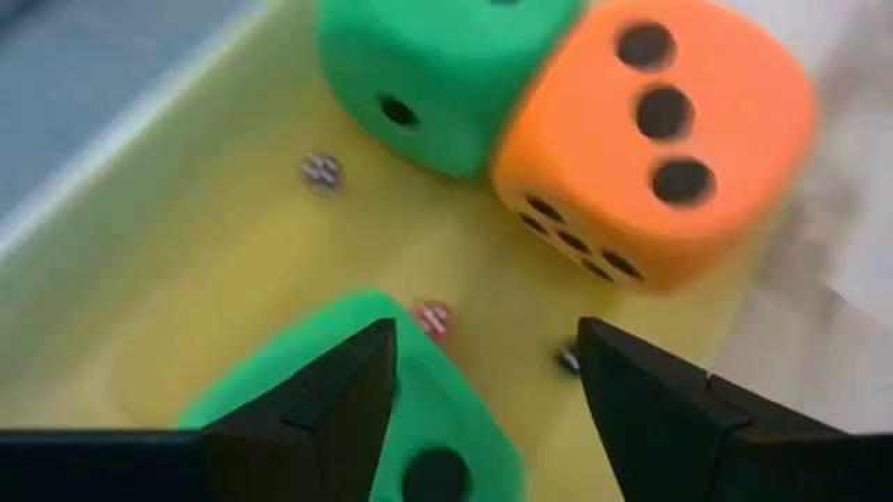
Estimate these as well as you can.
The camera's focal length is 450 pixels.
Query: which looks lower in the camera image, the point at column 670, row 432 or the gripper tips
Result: the point at column 670, row 432
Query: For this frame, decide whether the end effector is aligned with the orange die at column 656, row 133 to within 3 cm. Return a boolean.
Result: false
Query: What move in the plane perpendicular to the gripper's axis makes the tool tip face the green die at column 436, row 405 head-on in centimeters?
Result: 1 left / 2 down
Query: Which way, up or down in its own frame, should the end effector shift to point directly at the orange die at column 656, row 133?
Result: up
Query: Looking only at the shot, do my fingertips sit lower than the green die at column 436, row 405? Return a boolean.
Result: false
